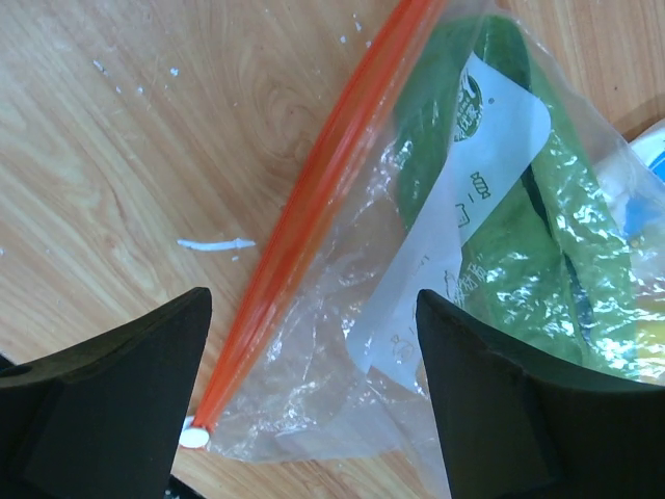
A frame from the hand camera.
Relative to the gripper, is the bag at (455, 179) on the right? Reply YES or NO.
YES

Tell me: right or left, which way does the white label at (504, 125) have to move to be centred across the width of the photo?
Left

